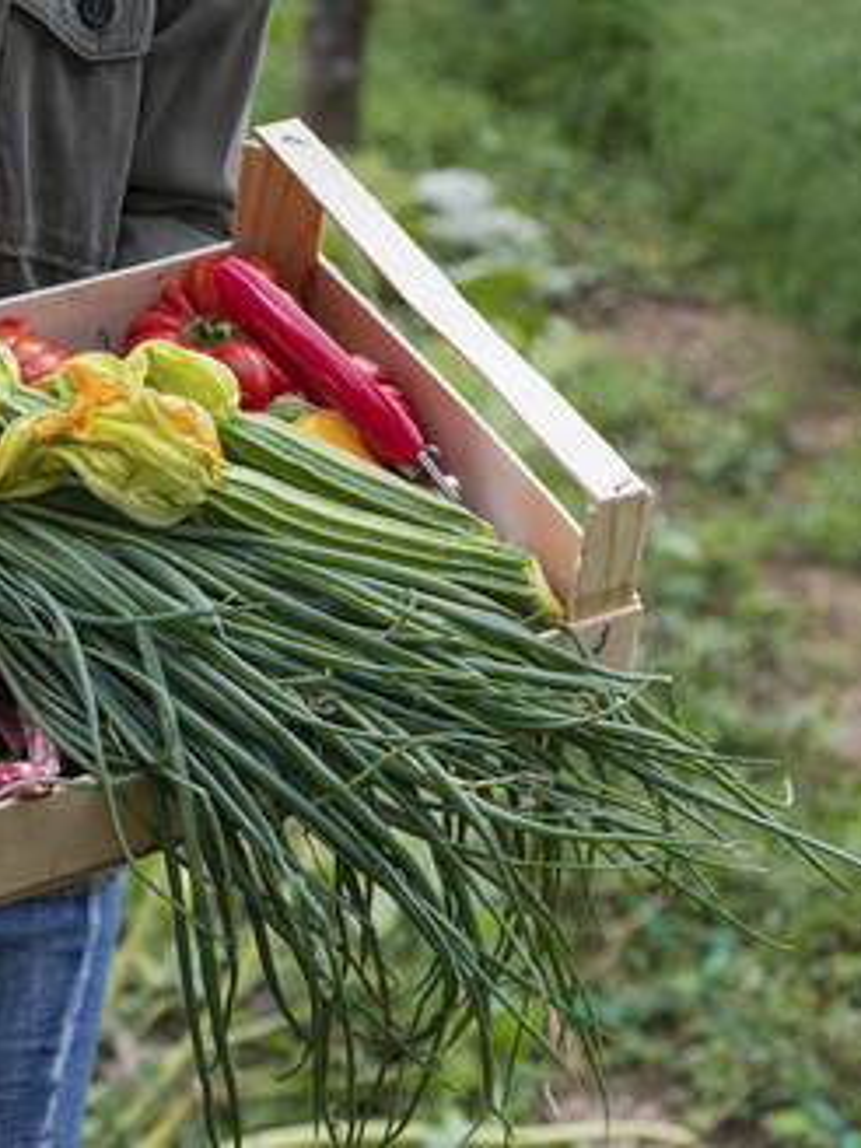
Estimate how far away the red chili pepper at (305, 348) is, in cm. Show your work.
Edge pixels: (214, 264), (421, 456)
Real span ≈ 12.9 cm
Span in the image = sqrt((421 - 214)^2 + (456 - 264)^2) = 282 px
Focal length ≈ 3940 px
Depth = focal length * real span / span in the image = 3940 * 12.9 / 282 = 180.2 cm
